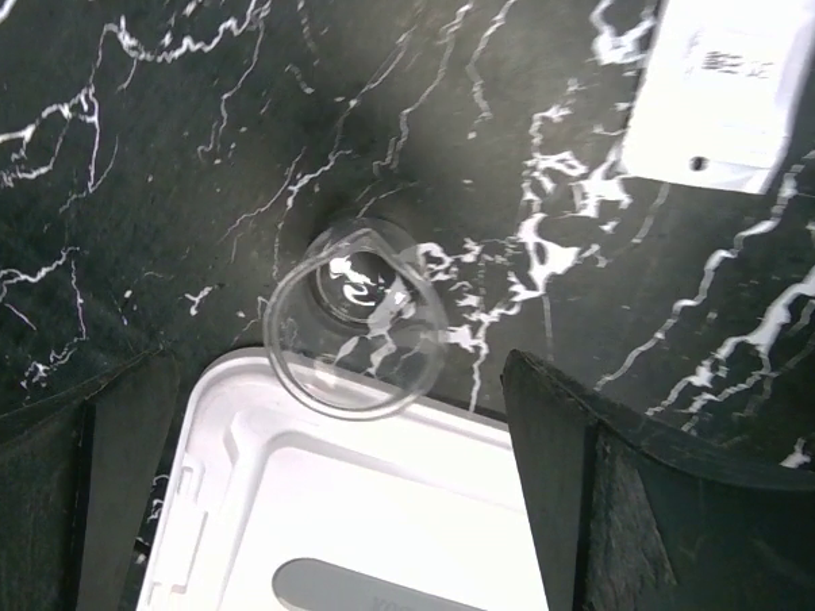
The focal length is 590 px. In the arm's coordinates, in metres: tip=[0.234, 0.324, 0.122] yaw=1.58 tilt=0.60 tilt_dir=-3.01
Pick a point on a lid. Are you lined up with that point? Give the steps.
Lid: pixel (331, 512)
Spot straight below the gripper: (365, 267)
Gap right in the image ≈ -0.015 m
Gap up in the image ≈ -0.115 m
Image right, in the arm's axes = (cos(yaw), sin(yaw)) = (cos(1.58), sin(1.58)) = (-0.009, 1.000)
Image up, in the arm's axes = (-sin(yaw), cos(yaw)) = (-1.000, -0.009)
Move = gap right × image right + gap up × image up = -0.015 × (-0.009, 1.000) + (-0.115) × (-1.000, -0.009) = (0.115, -0.014) m
Target = tip + move = (0.234, 0.324) + (0.115, -0.014) = (0.349, 0.310) m
Length of the move = √(0.115² + (-0.014)²) = 0.116 m
Lined up (within 0.02 m)? 0.116 ≥ 0.02, so no
